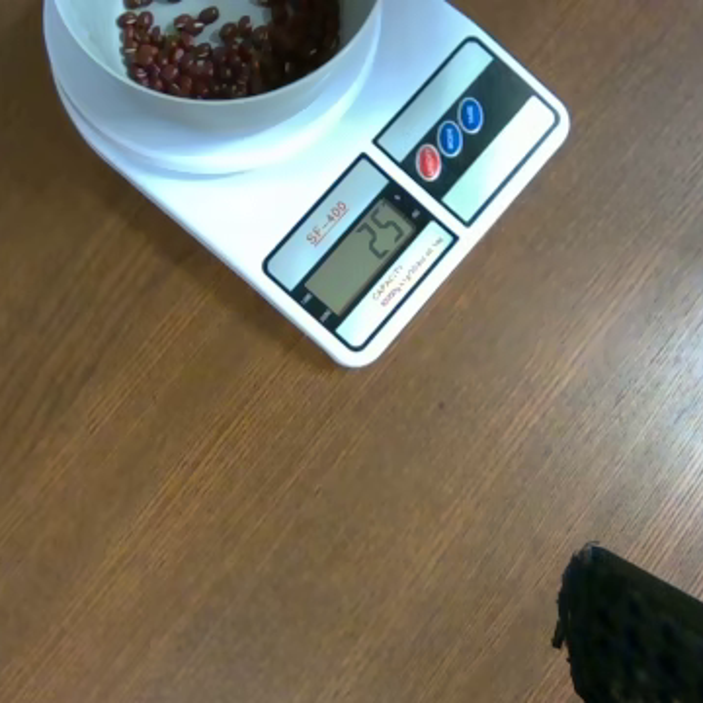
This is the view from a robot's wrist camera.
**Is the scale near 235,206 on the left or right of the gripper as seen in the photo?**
Easy: left.

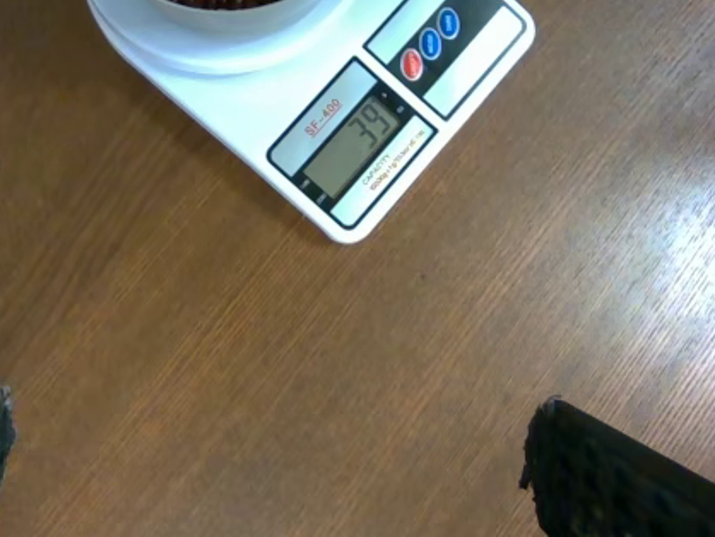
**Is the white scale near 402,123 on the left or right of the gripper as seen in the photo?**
Easy: right.

